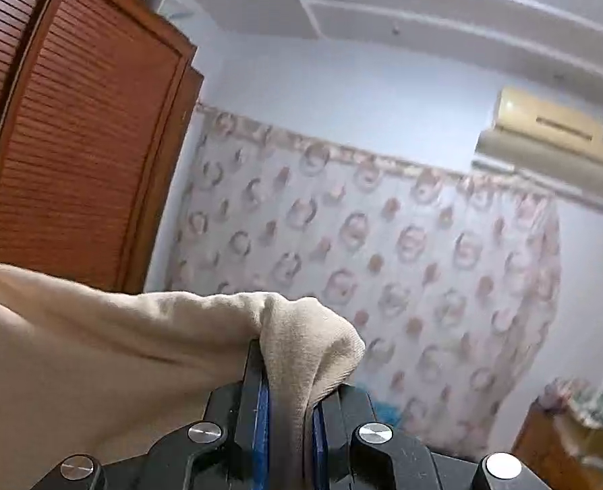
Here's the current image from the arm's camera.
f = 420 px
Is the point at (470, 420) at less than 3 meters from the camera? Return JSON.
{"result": true}
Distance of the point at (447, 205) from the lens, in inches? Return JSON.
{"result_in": 82.4}
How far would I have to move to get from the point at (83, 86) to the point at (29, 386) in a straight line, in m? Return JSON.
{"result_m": 1.274}
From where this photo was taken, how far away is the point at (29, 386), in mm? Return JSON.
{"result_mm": 113}
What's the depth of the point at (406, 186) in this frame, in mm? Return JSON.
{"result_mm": 2161}
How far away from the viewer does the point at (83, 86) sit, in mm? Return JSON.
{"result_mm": 1112}
